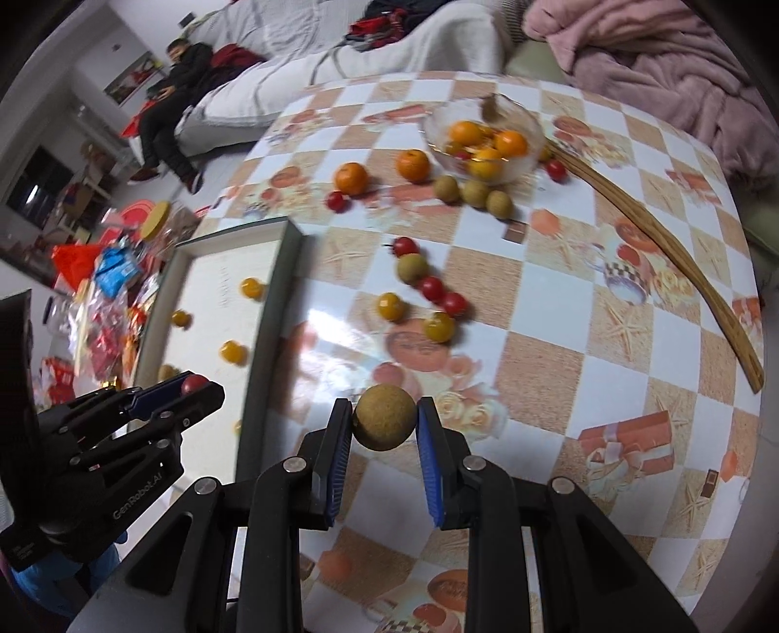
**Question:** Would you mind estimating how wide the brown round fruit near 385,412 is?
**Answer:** roughly 2.3 cm

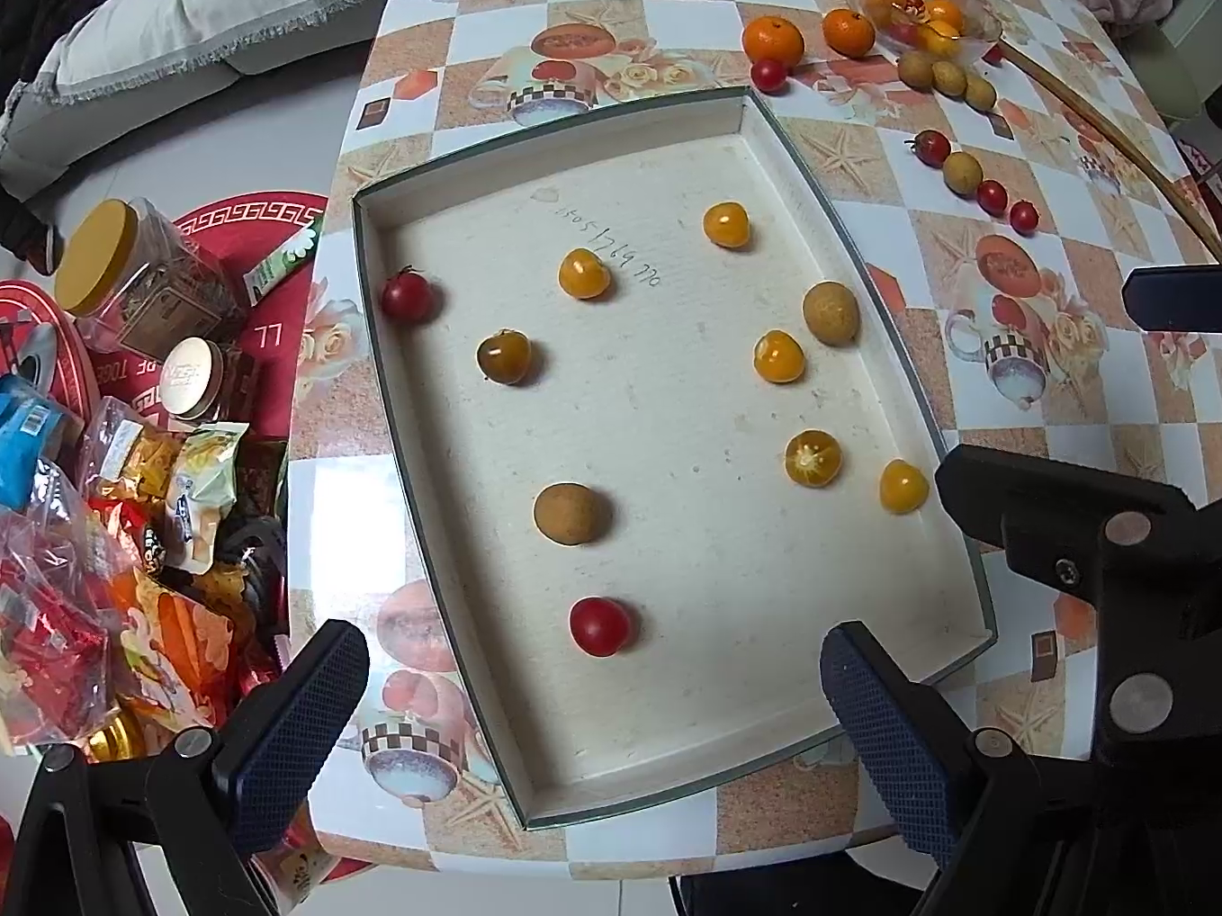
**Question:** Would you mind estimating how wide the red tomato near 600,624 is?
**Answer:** roughly 2.3 cm

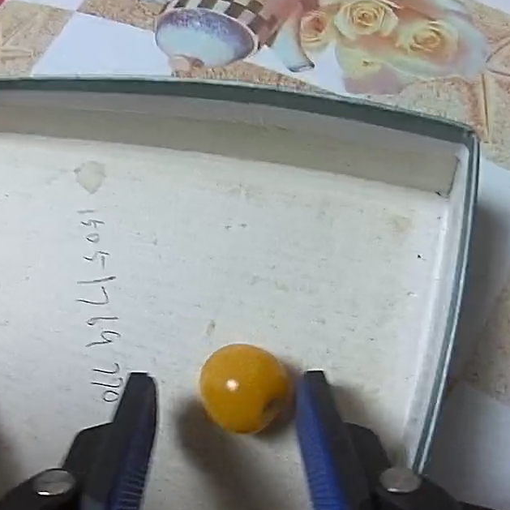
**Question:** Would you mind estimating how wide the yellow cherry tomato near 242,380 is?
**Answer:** roughly 2.2 cm

